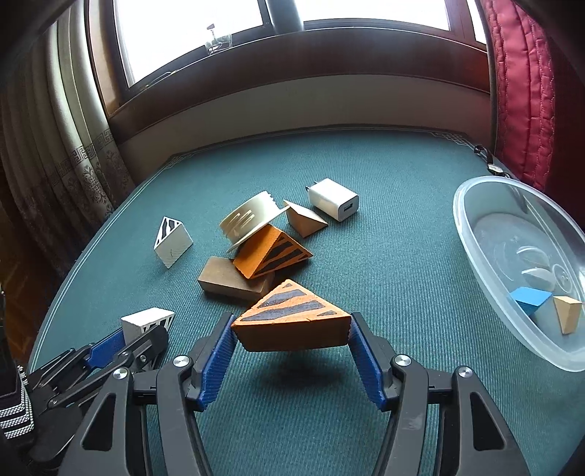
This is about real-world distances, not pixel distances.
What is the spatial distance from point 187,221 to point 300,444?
26.5 centimetres

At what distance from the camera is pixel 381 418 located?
0.095 meters

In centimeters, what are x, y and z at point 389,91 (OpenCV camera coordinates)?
(19.9, -34.6, 34.6)

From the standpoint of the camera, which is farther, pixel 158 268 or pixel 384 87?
pixel 384 87

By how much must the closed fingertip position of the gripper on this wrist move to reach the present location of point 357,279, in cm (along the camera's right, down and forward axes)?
(4.6, -2.0, 3.4)

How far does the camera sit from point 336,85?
361mm

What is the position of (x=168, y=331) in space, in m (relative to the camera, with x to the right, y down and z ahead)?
(-0.103, 0.060, 0.157)

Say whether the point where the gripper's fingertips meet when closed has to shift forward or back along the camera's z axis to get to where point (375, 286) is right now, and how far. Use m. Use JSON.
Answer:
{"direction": "forward", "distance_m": 0.026}

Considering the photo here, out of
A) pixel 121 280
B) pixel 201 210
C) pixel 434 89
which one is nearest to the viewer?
pixel 121 280

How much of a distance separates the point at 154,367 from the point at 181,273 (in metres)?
0.095

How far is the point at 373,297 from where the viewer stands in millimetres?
150

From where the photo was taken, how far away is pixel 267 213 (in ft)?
0.551

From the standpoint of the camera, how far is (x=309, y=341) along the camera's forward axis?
0.349ft

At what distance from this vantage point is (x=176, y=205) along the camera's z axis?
0.304 m

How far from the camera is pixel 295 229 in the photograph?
20.9 centimetres

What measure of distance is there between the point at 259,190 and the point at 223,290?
0.158 m

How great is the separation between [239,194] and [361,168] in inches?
6.50

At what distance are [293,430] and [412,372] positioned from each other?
0.079 m

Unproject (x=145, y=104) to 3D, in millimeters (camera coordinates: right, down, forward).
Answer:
(-398, -409, 401)

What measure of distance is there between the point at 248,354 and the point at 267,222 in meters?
0.093

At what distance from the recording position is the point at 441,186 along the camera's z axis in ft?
0.743

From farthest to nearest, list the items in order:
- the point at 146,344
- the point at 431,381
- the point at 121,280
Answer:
the point at 121,280 → the point at 146,344 → the point at 431,381

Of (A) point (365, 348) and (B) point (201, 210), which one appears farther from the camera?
(B) point (201, 210)

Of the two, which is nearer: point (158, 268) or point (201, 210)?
point (158, 268)

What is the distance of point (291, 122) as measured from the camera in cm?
43.9

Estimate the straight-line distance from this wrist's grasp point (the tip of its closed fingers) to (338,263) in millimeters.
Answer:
67

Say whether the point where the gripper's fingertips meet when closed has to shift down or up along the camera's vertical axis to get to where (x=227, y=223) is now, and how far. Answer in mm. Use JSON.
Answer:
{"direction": "up", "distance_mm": 63}
